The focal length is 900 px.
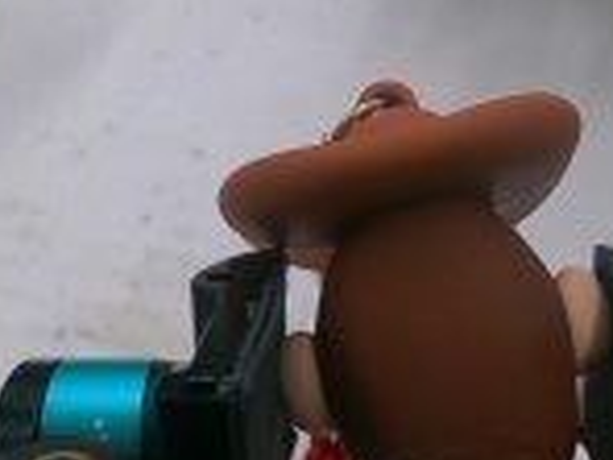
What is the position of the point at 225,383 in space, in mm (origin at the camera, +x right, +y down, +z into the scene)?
(-7, 14, 81)

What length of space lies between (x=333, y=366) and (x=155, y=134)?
0.739 feet

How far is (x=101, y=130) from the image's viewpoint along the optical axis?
0.312m

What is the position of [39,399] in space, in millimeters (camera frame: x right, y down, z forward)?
(-25, 16, 86)

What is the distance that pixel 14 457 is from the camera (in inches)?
2.94

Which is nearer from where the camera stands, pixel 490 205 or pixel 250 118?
pixel 490 205

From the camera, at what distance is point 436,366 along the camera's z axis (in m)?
0.091

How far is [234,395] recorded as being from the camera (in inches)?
3.15

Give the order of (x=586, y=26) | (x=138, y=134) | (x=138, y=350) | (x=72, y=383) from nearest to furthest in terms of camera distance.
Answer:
(x=72, y=383) → (x=138, y=350) → (x=138, y=134) → (x=586, y=26)

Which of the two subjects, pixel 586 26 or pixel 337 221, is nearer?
pixel 337 221

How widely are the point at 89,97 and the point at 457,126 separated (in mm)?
247

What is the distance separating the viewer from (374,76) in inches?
13.11

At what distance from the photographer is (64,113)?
318 mm

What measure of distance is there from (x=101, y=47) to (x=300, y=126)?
8.6 centimetres

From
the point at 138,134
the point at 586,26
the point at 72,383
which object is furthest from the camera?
the point at 586,26

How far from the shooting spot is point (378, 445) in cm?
9.2

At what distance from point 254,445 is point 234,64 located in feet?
0.874

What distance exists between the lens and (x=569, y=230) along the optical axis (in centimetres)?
28.0

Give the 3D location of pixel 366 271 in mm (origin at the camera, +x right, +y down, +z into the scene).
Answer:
(7, 5, 98)

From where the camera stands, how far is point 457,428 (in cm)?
9.0

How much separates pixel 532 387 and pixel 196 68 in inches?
10.37

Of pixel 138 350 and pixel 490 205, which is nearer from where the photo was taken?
pixel 490 205
